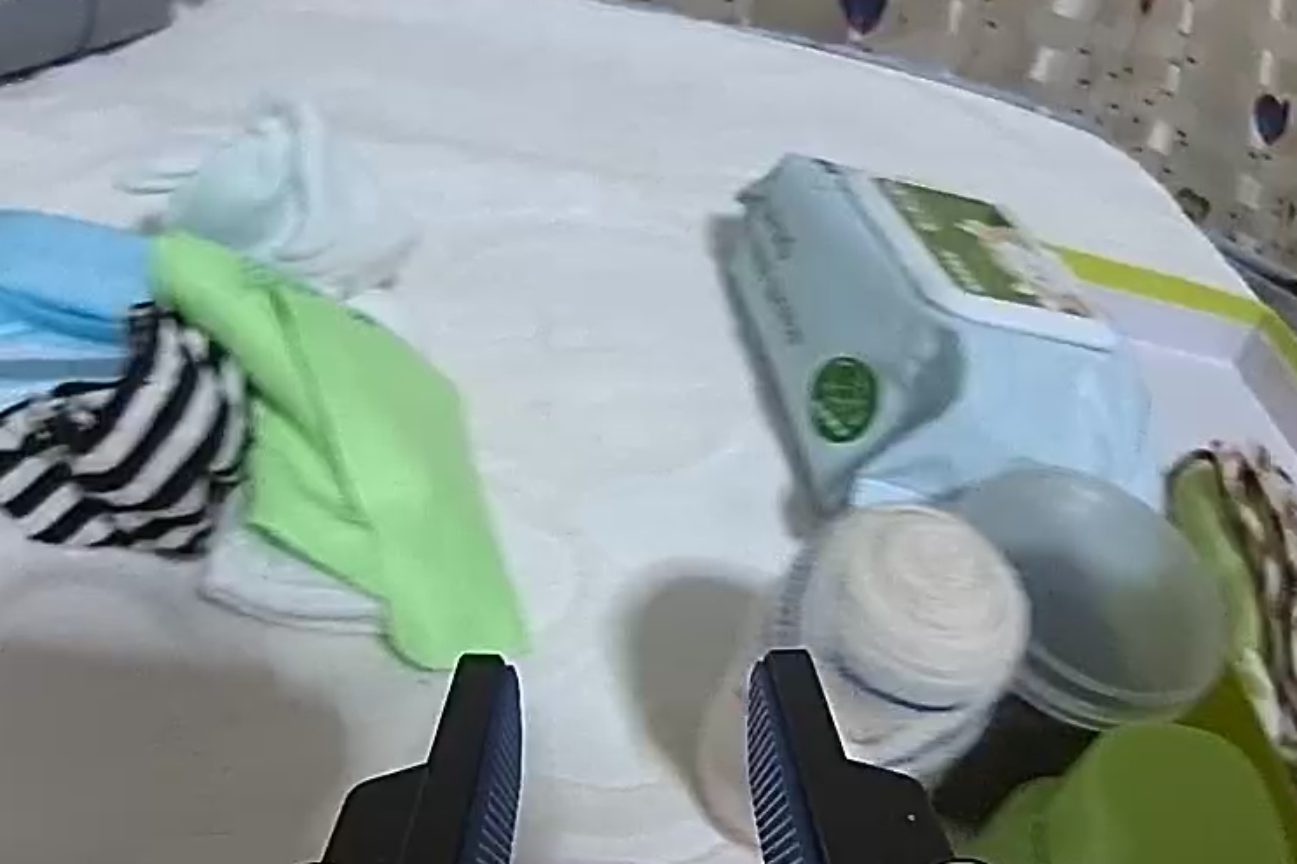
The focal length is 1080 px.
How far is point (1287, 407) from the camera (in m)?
0.40
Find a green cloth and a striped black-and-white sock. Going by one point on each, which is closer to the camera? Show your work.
Green cloth: at (369, 479), depth ≈ 22.1 cm
Striped black-and-white sock: at (116, 444), depth ≈ 18.9 cm
Compare the depths: 18.9 < 22.1
Closer: striped black-and-white sock
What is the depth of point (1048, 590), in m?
0.21
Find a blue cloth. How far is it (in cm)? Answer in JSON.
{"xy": [46, 304], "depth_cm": 24.3}
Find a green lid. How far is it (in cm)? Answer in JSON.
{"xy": [1172, 819], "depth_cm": 16.6}
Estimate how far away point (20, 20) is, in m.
0.36
